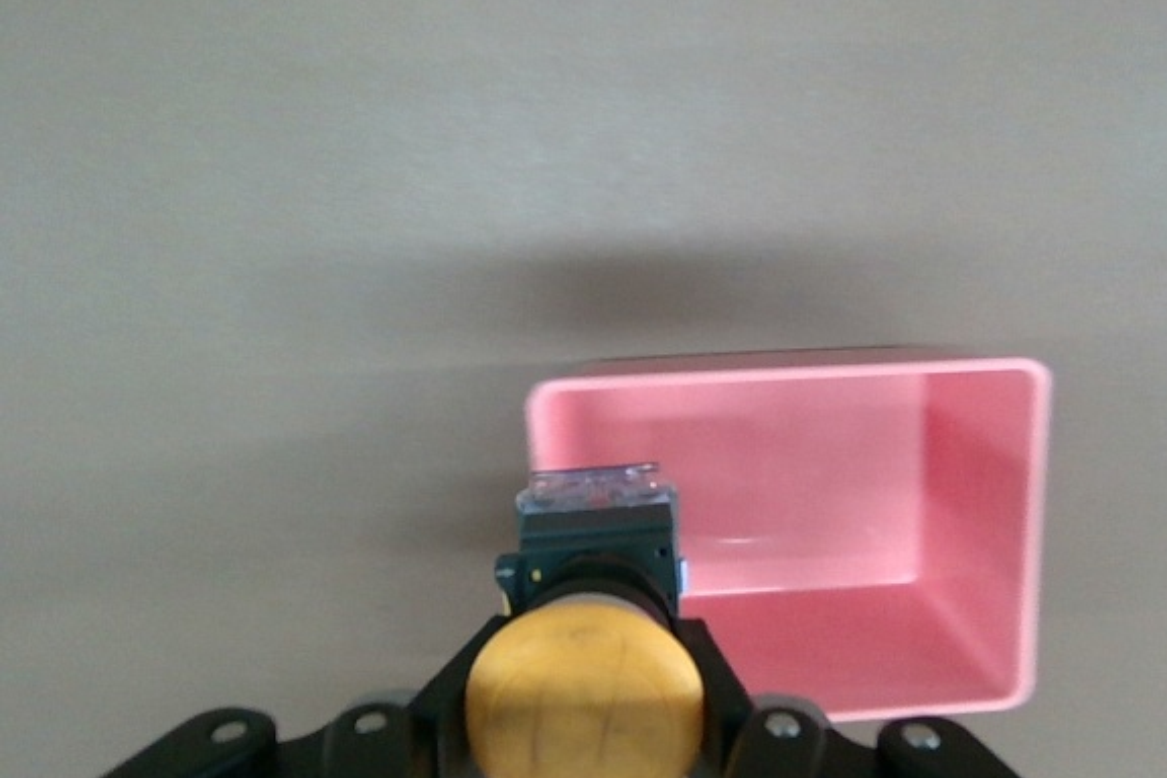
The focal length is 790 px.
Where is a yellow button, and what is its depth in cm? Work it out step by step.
Position in the image: (582, 697)
Opposite edges: (467, 714), (702, 714)
Apparent span = 702 − 467 = 235 px
Real span ≈ 3.7 cm
Depth = focal length × real span / apparent span = 790 × 3.7 / 235 = 12.4 cm
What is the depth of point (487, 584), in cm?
29.9
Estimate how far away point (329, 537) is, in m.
0.293
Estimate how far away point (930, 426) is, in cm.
29.2
